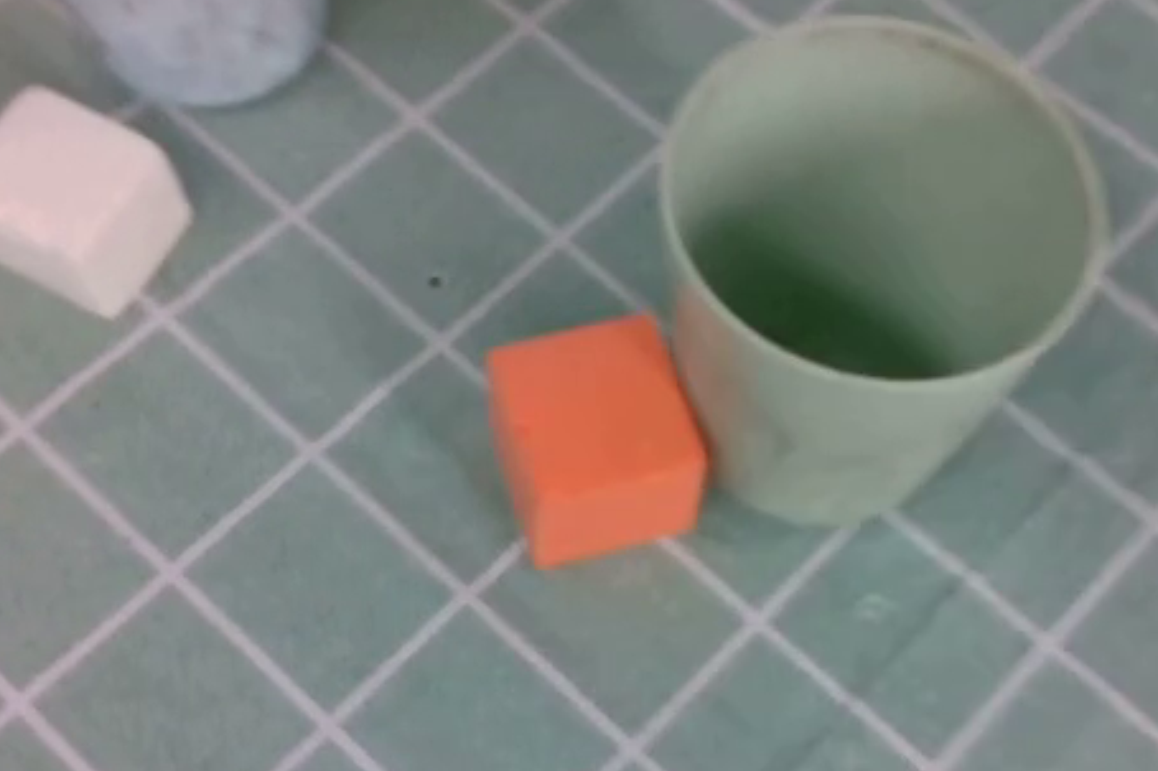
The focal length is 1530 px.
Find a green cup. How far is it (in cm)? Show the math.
Pixel: (881, 199)
Edges: (865, 18), (911, 491)
Apparent size = √((911 - 865)² + (491 - 18)²) = 475 px
Real size ≈ 9.6 cm
Distance = focal length · real size / apparent size = 1530 · 9.6 / 475 = 30.9 cm
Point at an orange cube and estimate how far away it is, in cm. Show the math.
Pixel: (599, 441)
Edges: (570, 331), (626, 545)
Apparent size = √((626 - 570)² + (545 - 331)²) = 221 px
Real size ≈ 4.9 cm
Distance = focal length · real size / apparent size = 1530 · 4.9 / 221 = 33.9 cm
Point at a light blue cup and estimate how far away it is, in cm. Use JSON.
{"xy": [204, 8], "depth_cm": 34.5}
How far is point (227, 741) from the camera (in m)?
0.322
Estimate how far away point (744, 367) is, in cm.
27.2
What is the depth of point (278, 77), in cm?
37.9
